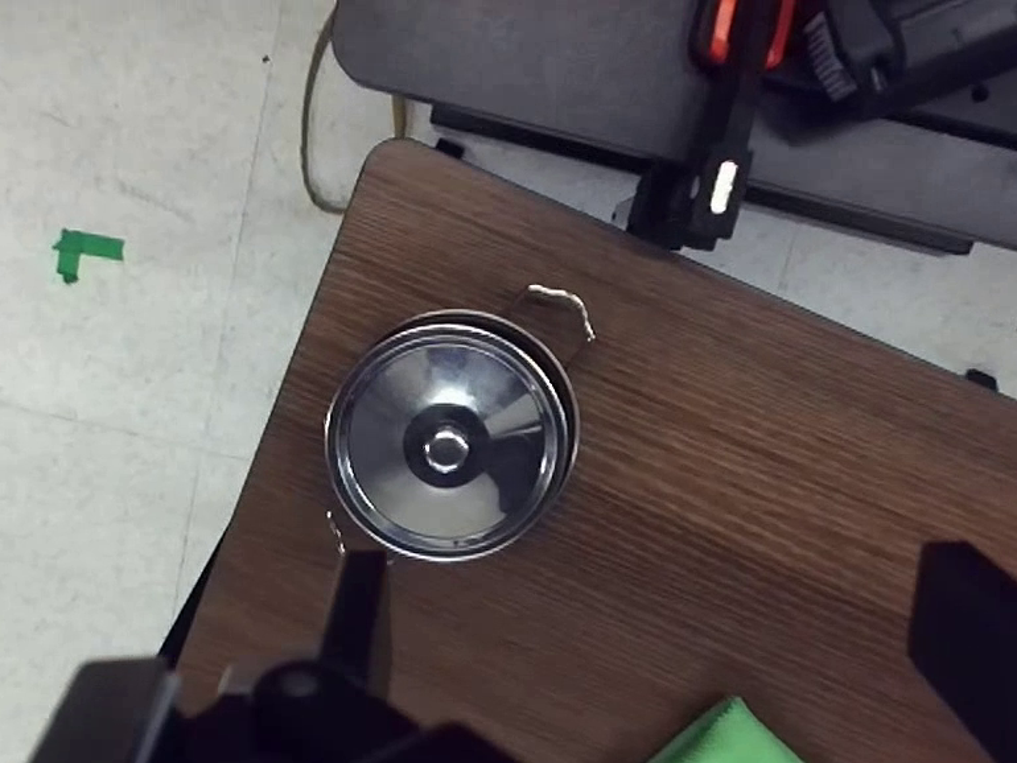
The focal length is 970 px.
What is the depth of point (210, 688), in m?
0.454
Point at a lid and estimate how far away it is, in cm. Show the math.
Pixel: (400, 482)
Edges: (352, 371), (551, 503)
Size in pixels = sqrt((551 - 352)^2 + (503 - 371)^2) = 239 px
Real size ≈ 9.4 cm
Distance from the camera = focal length * real size / size in pixels = 970 * 9.4 / 239 = 38.2 cm
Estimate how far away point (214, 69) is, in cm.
107.9
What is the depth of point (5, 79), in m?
1.087
